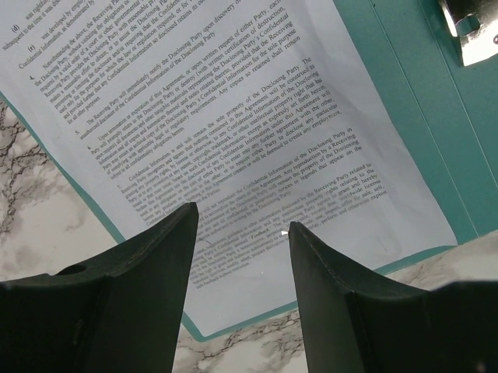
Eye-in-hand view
Guess how far the metal clip at pixel column 479, row 43 is from the lens. Answer in cm. Answer: About 15.8 centimetres.
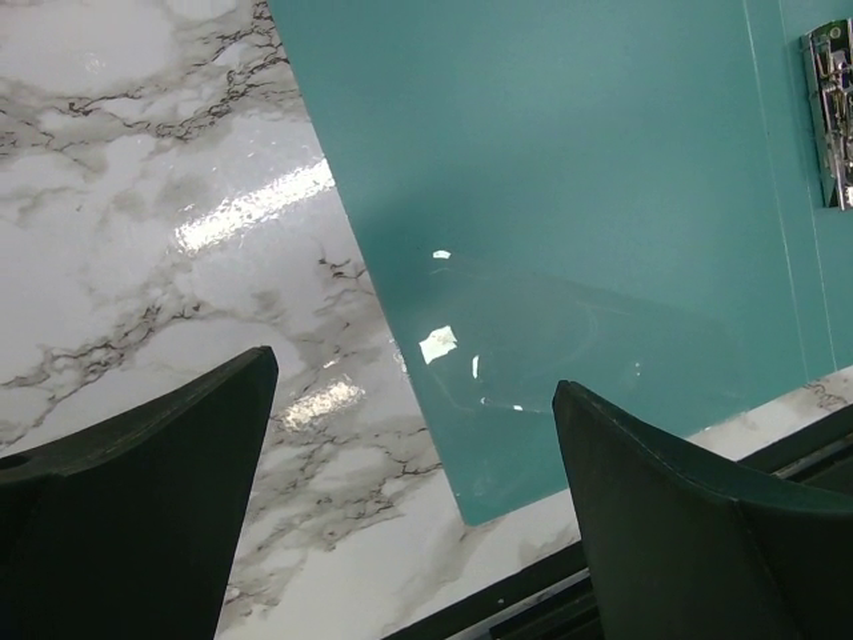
Guess how far the metal clip at pixel column 828, row 47 is from the lens. Answer in cm. Answer: About 27.9 centimetres.
